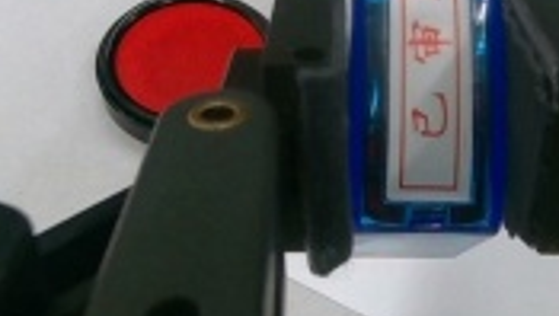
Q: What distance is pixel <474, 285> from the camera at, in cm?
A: 23.4 cm.
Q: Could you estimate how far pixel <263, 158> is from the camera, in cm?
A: 7.2 cm.
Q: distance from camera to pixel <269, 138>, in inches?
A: 3.0 in.
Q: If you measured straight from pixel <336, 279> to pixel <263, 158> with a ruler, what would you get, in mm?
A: 168 mm.
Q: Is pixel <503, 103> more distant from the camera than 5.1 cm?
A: Yes.
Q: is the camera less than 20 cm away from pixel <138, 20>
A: No.
